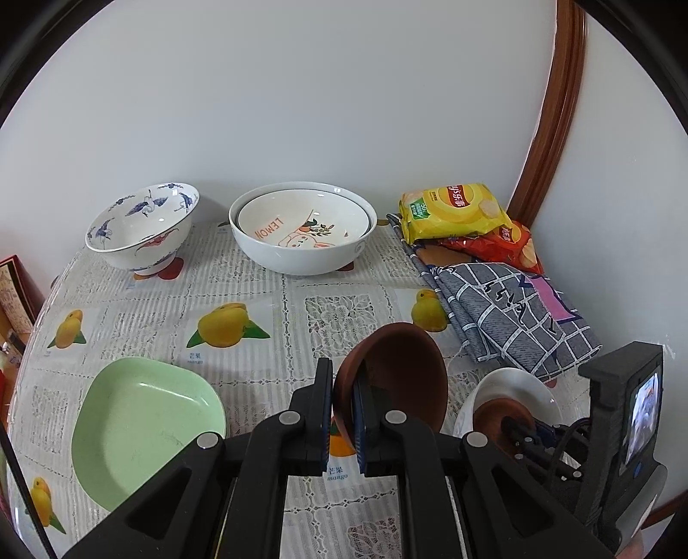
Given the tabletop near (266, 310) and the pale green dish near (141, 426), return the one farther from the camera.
tabletop
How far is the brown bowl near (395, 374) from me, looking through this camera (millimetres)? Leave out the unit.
135
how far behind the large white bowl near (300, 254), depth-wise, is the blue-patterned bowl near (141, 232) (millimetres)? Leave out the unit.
53
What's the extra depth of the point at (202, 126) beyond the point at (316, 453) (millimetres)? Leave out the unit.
235
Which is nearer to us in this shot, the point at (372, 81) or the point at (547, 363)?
point at (547, 363)
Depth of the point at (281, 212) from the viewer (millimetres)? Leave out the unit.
392
